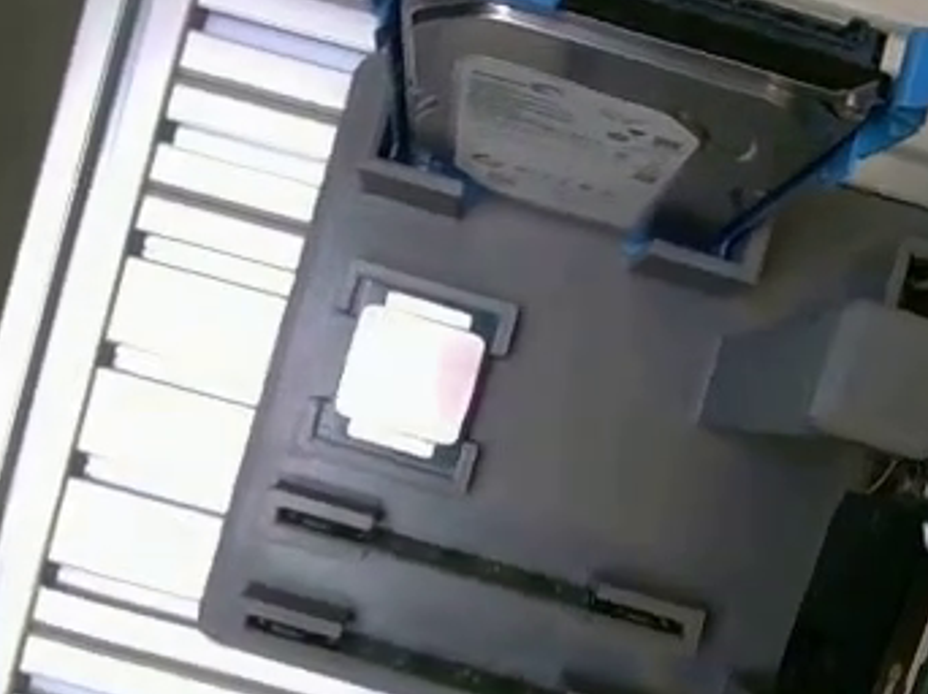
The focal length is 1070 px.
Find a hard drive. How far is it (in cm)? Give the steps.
Pixel: (614, 123)
Endpoints: (403, 24), (831, 154)
Apparent span = √((831 - 403)² + (154 - 24)²) = 447 px
Actual span ≈ 9.9 cm
Depth = focal length · actual span / apparent span = 1070 · 9.9 / 447 = 23.7 cm
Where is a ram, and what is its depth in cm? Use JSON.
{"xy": [465, 565], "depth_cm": 36.0}
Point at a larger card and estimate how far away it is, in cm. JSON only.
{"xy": [885, 665], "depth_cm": 28.9}
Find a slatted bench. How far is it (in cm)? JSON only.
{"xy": [153, 459], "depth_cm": 36.8}
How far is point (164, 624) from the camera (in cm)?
36.8
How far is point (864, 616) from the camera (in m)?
0.303
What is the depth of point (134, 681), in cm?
36.9
